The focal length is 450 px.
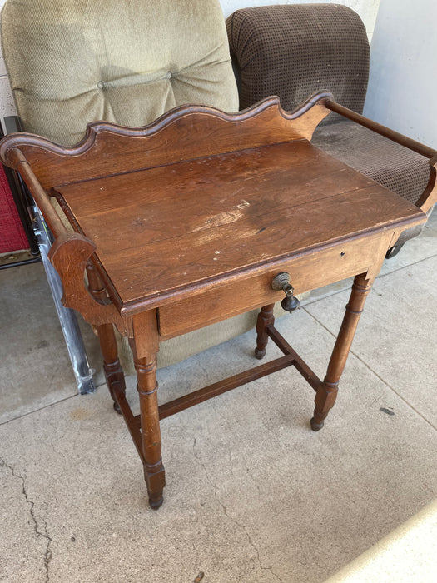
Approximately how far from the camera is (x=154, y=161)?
1.14m

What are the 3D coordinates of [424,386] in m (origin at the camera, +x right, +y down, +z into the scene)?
(0.76, 0.35, 1.67)

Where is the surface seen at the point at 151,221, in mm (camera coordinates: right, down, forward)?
(-139, -145, 943)

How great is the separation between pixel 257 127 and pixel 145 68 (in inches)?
19.2

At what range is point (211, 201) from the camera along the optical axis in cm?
101

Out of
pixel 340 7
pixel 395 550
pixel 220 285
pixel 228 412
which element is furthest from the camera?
pixel 340 7

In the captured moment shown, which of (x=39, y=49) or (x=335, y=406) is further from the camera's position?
(x=335, y=406)

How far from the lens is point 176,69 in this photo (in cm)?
152

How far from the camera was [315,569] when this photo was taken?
1.17 metres

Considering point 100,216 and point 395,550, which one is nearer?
point 395,550

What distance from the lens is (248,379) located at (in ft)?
4.61

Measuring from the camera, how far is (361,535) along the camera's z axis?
1.24 metres

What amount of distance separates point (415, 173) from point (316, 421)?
118cm

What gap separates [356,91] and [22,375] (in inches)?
79.4

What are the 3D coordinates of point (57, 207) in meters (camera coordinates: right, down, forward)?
(-0.50, -0.26, 1.41)

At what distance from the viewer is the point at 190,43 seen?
150cm

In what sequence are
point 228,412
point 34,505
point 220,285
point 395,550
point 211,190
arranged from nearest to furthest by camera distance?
point 395,550, point 220,285, point 211,190, point 34,505, point 228,412

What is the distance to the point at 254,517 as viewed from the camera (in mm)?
1262

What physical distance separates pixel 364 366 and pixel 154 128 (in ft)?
3.85

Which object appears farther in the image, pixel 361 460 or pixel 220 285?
pixel 361 460

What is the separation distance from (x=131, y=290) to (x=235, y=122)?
2.11ft

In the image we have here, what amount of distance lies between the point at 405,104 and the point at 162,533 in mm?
2435

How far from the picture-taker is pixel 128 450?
1.40m
